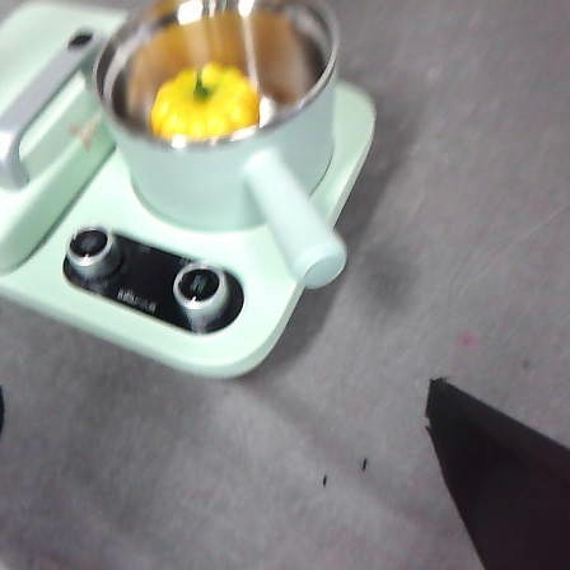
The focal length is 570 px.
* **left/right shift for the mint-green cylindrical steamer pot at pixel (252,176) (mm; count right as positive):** 22
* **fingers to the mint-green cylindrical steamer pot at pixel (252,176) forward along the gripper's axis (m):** 0.230
